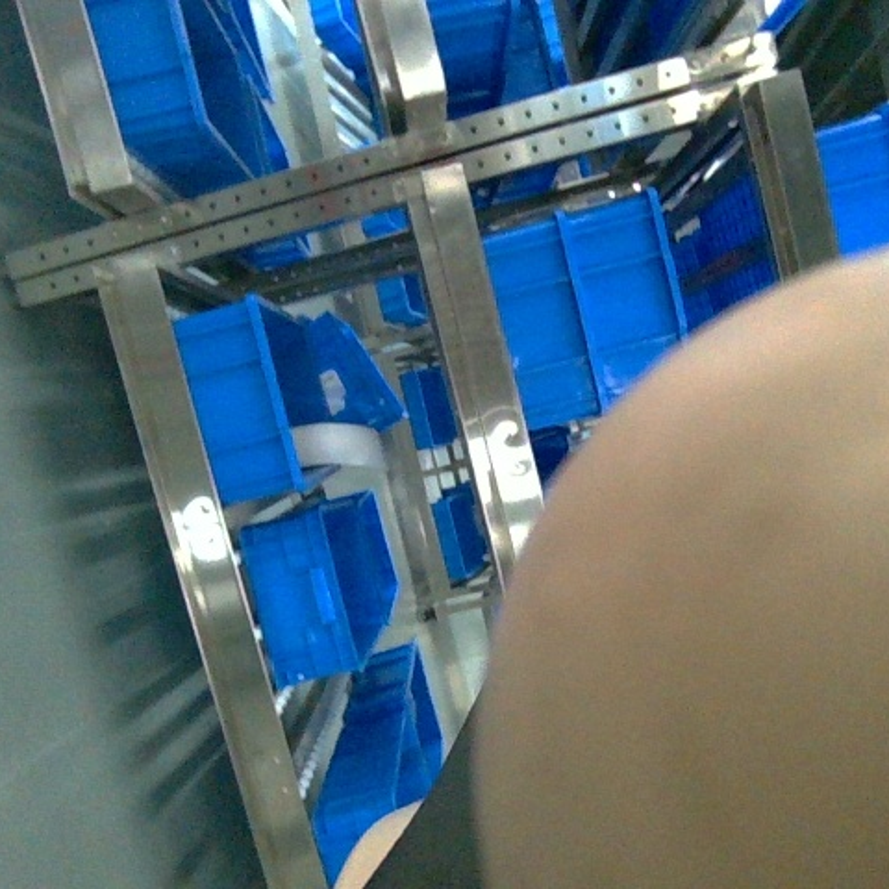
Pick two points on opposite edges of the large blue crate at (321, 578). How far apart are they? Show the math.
Actual span ≈ 30.4 cm
Opposite edges: (304, 511), (346, 670)
Span in the image = √((346 − 304)² + (670 − 511)²) = 164 px
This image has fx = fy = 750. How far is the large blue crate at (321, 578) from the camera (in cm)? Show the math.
Distance from the camera = focal length × actual span / span in the image = 750 × 30.4 / 164 = 139.0 cm
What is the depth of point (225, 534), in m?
1.25
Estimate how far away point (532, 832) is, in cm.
6.1
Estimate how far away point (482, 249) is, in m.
1.20
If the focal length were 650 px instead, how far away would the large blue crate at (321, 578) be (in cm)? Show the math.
Distance from the camera = focal length × actual span / span in the image = 650 × 30.4 / 164 = 120.5 cm
